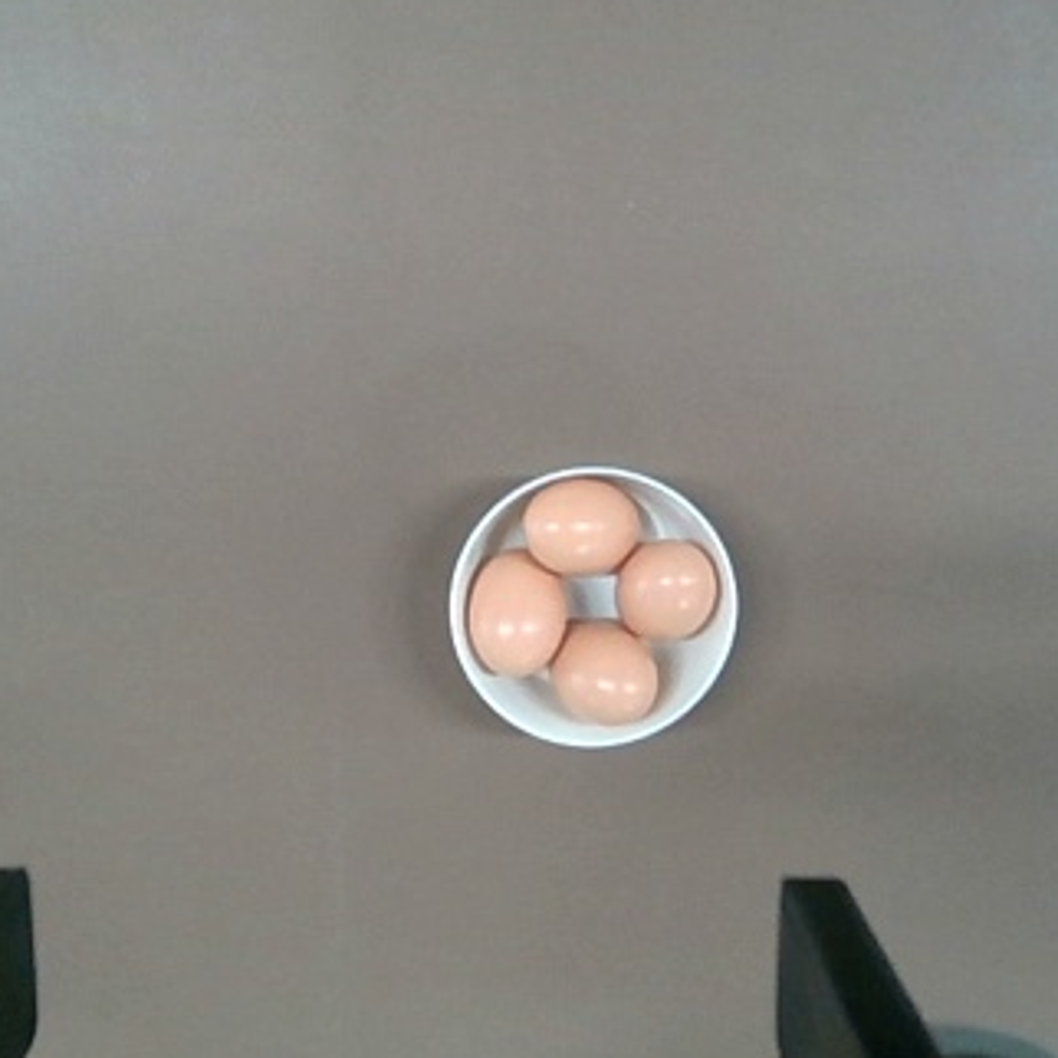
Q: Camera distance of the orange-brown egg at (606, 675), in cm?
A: That's 53.7 centimetres.
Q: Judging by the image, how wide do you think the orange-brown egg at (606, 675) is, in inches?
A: Something like 1.8 inches.
